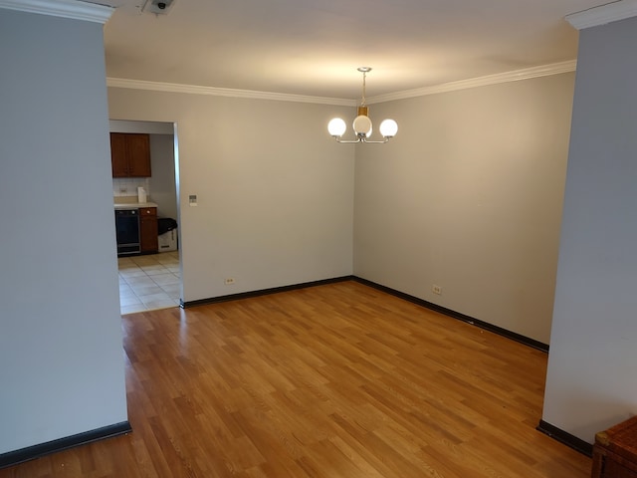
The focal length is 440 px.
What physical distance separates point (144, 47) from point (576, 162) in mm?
3077

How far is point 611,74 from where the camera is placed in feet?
7.99

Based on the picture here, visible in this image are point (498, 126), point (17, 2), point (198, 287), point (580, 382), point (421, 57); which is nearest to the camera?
point (17, 2)

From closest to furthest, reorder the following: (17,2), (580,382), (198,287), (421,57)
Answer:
(17,2) → (580,382) → (421,57) → (198,287)

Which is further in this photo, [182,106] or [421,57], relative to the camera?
[182,106]

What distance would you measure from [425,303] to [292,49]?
3.45 metres

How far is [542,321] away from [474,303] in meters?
0.80

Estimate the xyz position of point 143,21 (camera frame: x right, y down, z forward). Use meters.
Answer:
(-1.06, -1.32, 2.67)

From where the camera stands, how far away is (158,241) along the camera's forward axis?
8469 mm

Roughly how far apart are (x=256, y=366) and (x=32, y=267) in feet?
6.50

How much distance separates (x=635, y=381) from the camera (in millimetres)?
2461

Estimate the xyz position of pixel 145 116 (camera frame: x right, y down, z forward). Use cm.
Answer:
(-191, -136, 486)

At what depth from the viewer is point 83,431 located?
2.77 metres

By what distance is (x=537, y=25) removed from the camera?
8.77 feet

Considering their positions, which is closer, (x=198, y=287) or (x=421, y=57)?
(x=421, y=57)

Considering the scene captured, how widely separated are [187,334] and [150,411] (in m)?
1.46

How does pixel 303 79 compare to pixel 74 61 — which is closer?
pixel 74 61

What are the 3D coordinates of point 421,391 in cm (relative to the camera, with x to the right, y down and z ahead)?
(81, 120, 346)

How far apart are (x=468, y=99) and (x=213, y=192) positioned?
309 cm

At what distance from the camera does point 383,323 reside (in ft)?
16.2

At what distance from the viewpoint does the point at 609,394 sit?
2.58 meters

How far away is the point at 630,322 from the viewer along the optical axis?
97.1 inches

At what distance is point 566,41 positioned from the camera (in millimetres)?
3021
